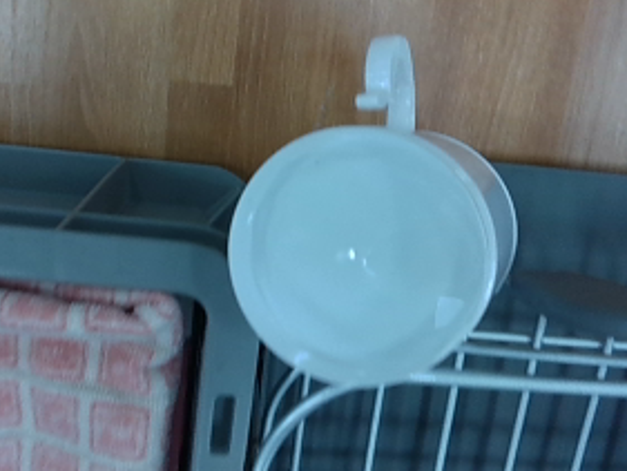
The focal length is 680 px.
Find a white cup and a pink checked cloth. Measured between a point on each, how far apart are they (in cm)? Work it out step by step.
White cup: pixel (373, 235), depth ≈ 17.4 cm
Pink checked cloth: pixel (52, 378), depth ≈ 21.4 cm
Gap in the image plane ≈ 10.6 cm
Depth gap = 21.4 - 17.4 = 4.0 cm
Straight-line distance = √(gap in the image plane² + depth gap²) = √(10.6² + 4.0²) = 11.3 cm
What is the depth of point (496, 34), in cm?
29.3
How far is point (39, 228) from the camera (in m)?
0.185
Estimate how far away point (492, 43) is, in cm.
29.4
